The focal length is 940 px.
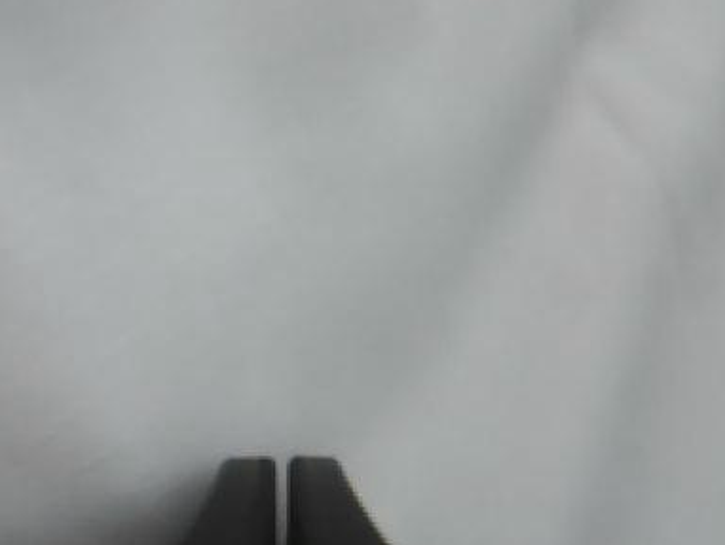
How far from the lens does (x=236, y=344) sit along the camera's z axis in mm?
139

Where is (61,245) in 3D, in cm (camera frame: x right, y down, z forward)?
(-4.2, -0.4, 12.9)

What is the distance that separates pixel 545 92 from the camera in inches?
7.24

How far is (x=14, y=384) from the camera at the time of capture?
0.12m

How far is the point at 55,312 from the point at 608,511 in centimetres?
10.0

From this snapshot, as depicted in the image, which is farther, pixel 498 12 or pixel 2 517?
pixel 498 12

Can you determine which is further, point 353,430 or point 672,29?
point 672,29

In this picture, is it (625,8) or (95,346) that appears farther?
(625,8)

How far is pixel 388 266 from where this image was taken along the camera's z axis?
6.15 inches

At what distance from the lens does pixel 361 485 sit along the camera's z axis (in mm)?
144

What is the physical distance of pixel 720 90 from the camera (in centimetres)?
20.8

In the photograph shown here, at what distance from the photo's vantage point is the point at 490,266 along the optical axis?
168 millimetres

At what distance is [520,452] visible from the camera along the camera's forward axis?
161 mm

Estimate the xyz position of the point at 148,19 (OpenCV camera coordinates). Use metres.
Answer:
(-0.033, -0.040, 0.145)

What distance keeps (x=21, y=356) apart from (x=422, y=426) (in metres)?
0.06

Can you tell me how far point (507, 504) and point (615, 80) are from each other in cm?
8.9

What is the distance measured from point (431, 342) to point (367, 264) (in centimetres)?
1.7

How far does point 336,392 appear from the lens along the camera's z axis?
14.6 cm

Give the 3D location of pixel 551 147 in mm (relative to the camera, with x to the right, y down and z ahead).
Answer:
(35, -24, 182)

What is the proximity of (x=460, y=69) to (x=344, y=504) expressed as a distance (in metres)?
0.10
